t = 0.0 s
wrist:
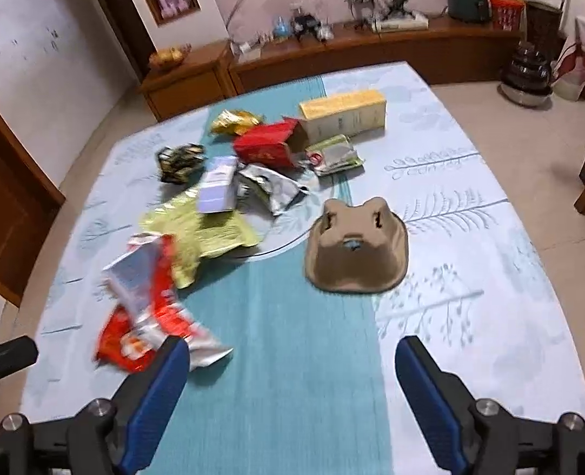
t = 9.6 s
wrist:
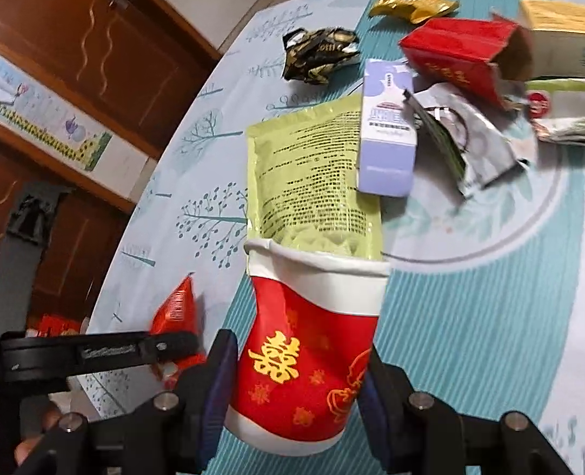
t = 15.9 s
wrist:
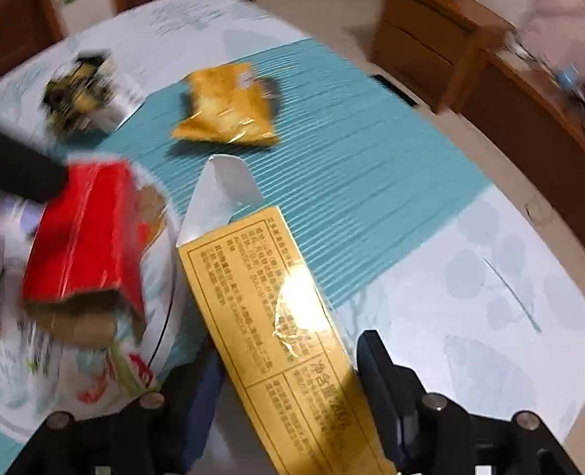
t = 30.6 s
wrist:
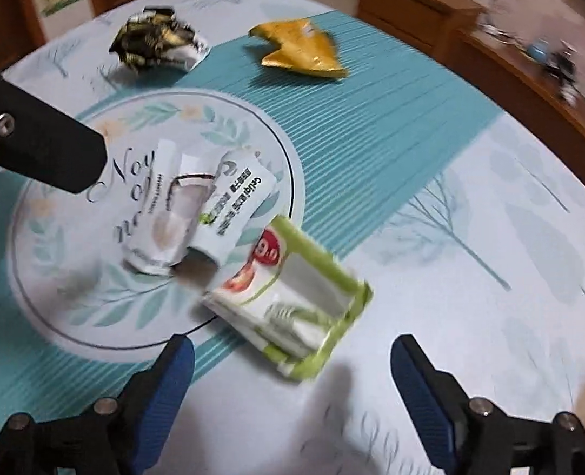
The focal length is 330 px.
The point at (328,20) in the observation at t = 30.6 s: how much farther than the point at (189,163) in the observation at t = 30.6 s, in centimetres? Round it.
12
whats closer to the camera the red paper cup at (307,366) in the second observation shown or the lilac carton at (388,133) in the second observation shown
red paper cup
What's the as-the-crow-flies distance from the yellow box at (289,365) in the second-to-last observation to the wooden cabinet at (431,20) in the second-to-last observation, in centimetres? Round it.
140
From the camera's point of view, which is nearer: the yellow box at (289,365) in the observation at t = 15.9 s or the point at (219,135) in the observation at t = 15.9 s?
yellow box at (289,365) in the observation at t = 15.9 s
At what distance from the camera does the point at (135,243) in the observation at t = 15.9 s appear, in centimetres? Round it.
15
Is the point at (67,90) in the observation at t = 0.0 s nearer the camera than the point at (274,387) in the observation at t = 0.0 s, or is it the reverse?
point at (274,387) in the observation at t = 0.0 s
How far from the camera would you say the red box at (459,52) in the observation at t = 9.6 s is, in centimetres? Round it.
16
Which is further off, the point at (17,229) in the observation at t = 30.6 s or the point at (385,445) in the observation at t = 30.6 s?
point at (17,229) in the observation at t = 30.6 s
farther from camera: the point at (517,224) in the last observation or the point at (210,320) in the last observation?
point at (517,224) in the last observation
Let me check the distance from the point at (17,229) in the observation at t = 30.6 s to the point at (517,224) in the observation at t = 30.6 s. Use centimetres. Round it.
35
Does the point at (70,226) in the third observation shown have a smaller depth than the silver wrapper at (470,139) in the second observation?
Yes
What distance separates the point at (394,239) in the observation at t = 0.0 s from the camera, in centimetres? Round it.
30
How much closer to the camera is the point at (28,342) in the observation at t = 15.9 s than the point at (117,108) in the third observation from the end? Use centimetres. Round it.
159
